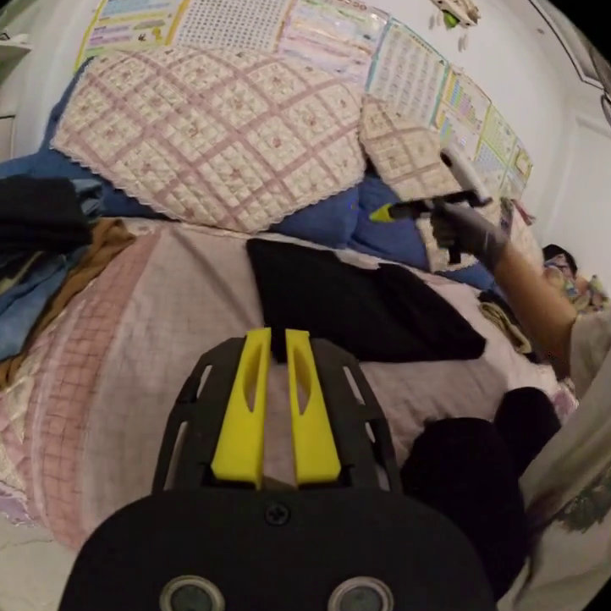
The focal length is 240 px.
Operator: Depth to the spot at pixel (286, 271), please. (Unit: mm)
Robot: 668
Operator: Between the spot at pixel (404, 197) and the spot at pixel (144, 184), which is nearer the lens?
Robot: spot at pixel (144, 184)
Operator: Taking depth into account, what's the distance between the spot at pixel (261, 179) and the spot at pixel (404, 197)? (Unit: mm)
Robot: 757
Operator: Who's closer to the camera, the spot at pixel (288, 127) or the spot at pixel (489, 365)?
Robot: spot at pixel (489, 365)
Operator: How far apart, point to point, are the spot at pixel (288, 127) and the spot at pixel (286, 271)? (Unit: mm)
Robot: 674
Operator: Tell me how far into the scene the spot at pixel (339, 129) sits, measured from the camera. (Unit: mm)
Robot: 957
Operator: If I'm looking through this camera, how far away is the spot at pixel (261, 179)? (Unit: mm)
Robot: 851
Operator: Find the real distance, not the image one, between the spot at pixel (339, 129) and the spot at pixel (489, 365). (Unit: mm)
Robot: 1158
